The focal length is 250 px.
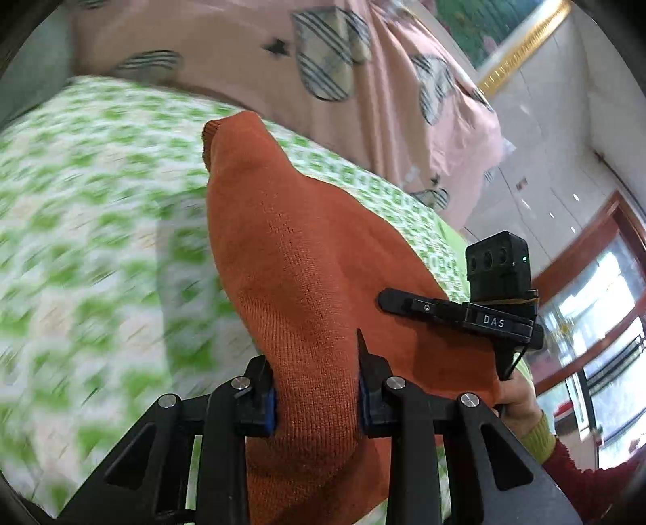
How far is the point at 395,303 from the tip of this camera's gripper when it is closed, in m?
0.09

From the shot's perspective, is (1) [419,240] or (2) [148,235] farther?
(1) [419,240]

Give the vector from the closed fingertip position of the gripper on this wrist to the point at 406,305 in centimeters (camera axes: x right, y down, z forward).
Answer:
(7.3, -0.7, 6.4)

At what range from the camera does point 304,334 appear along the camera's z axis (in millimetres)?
101

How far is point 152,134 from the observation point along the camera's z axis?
246 millimetres

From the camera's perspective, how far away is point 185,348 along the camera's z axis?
168 mm

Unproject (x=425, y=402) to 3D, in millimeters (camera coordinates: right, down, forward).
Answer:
(37, 44, 71)

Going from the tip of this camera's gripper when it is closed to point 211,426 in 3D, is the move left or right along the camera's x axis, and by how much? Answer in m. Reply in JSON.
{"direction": "left", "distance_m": 0.032}

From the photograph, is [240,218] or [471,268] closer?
[240,218]

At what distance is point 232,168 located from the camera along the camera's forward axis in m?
0.16

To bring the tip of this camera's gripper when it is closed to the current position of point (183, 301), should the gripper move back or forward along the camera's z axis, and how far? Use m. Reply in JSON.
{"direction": "forward", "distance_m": 0.057}

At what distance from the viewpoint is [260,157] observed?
16.6cm

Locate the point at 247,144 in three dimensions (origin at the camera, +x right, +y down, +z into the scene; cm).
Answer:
(-5.6, -10.0, 17.4)

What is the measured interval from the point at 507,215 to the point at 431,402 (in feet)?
5.30

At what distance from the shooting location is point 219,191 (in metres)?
0.16

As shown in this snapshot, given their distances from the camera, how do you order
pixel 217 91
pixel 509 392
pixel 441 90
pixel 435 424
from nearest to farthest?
pixel 435 424, pixel 509 392, pixel 217 91, pixel 441 90

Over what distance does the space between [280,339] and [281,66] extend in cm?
44.6

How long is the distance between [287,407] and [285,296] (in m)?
0.05

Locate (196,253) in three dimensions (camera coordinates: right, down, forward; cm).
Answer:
(-11.8, -1.7, 22.0)

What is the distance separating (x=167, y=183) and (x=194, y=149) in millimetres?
79

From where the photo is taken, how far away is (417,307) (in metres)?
0.19

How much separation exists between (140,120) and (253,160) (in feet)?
0.85

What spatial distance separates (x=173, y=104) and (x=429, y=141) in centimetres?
59.2

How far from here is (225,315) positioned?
205 mm

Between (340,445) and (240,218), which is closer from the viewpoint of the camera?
(340,445)

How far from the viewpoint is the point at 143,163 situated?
226 mm

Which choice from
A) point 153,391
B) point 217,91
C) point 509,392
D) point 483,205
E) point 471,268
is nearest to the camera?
point 153,391
